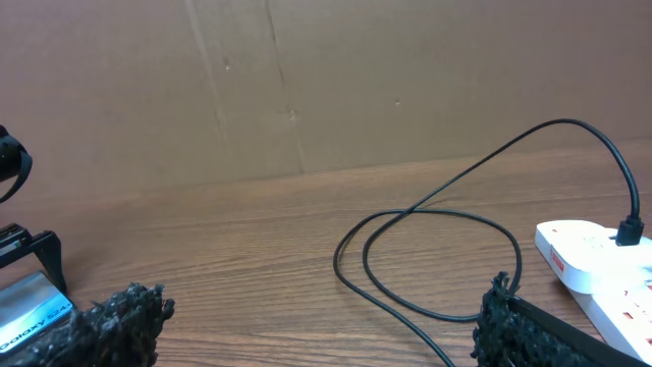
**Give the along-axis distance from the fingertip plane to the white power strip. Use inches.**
roughly 5.1 inches

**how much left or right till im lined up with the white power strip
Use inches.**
8.4 inches right

